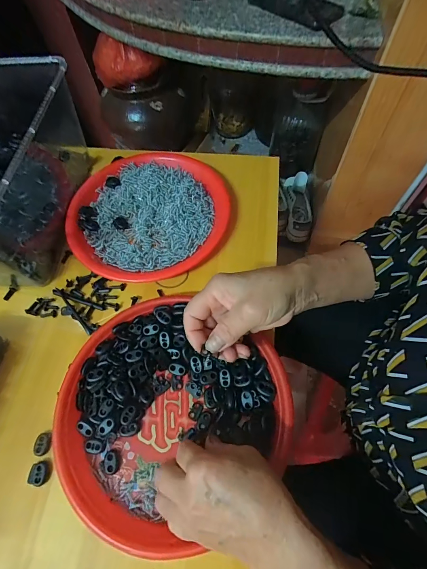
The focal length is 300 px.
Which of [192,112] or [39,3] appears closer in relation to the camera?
[39,3]

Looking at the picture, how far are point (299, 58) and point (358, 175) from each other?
314 mm

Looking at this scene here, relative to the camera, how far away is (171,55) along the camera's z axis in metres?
0.574

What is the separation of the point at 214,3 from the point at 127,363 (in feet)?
2.137

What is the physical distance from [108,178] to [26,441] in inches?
14.23

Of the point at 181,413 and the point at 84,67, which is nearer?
the point at 181,413

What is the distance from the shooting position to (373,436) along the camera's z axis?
0.328m

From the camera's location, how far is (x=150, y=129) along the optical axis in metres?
0.945

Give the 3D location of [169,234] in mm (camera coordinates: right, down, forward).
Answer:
(-61, -69, 412)

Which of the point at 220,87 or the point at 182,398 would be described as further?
the point at 220,87

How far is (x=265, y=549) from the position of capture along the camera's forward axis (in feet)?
0.659

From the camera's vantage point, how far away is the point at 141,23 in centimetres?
54.6

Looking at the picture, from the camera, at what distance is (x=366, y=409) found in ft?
1.092

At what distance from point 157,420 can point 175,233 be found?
0.236 meters

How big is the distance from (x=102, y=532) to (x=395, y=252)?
39.2 cm

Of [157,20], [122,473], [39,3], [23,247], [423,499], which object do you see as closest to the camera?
[423,499]

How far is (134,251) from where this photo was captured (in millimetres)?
406

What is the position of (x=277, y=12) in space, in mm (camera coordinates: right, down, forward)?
(112, -476, 517)

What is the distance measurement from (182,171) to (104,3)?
1.322 feet

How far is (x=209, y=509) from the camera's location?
0.700ft

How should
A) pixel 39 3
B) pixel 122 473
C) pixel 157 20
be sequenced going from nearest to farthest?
pixel 122 473 → pixel 157 20 → pixel 39 3

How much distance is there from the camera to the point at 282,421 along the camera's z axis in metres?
0.292

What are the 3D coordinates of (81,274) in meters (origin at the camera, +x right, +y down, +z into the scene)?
(-0.179, -0.013, 0.402)
